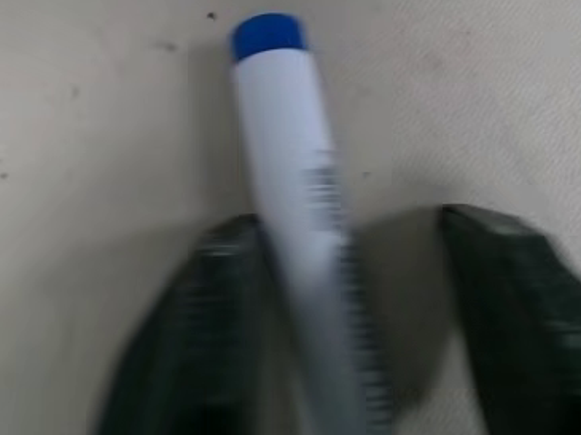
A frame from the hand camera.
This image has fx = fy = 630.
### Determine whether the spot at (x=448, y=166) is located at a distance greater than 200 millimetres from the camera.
no

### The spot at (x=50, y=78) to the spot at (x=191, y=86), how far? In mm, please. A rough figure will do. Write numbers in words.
twenty-eight millimetres

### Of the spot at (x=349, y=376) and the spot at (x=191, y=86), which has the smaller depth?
the spot at (x=349, y=376)

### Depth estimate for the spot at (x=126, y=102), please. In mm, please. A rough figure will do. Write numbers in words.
one hundred seventeen millimetres

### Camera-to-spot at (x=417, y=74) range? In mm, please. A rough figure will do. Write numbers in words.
one hundred fourteen millimetres

